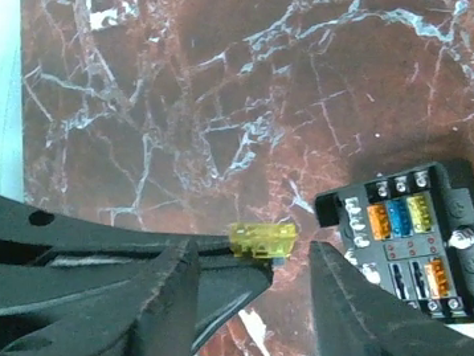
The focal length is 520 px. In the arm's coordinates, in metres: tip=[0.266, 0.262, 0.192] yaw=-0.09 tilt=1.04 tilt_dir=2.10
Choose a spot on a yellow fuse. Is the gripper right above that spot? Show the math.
Yellow fuse: at (262, 240)
Going straight down, the gripper lands at: (263, 243)
Error right in the image ≈ 0.000 m
Error up in the image ≈ 0.001 m
Image right, in the arm's axes = (cos(yaw), sin(yaw)) = (cos(-0.09), sin(-0.09)) = (0.996, -0.090)
Image up, in the arm's axes = (-sin(yaw), cos(yaw)) = (0.090, 0.996)
Move = error right × image right + error up × image up = 0.000 × (0.996, -0.090) + 0.001 × (0.090, 0.996) = (0.000, 0.001) m
New position = tip + move = (0.266, 0.262) + (0.000, 0.001) = (0.266, 0.263) m
Length of the move = √(0.000² + 0.001²) = 0.001 m
Lined up (within 0.02 m)? 0.001 < 0.02, so yes
